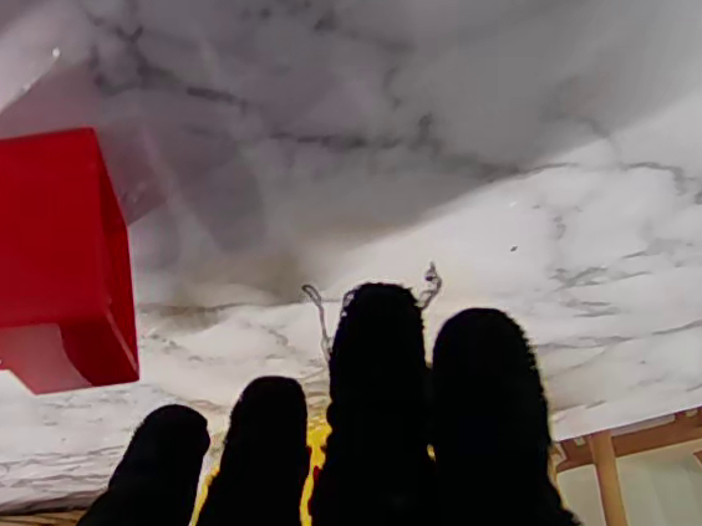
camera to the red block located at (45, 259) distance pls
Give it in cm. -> 8.8
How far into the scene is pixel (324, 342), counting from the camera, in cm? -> 20.9
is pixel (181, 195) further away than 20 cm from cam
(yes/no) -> No
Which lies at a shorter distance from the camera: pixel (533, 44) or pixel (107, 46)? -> pixel (107, 46)
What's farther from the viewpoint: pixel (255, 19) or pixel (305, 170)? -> pixel (305, 170)
